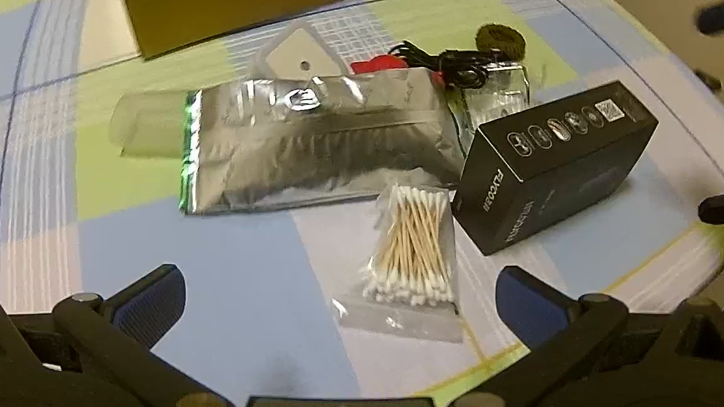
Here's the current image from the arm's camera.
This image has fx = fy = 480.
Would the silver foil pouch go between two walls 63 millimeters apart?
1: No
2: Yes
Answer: 1
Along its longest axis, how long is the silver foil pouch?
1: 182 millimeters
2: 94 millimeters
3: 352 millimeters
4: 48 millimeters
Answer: 1
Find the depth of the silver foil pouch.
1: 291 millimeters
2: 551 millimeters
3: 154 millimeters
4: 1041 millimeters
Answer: 1
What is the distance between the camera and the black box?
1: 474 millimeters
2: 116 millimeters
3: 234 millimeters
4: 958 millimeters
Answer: 3
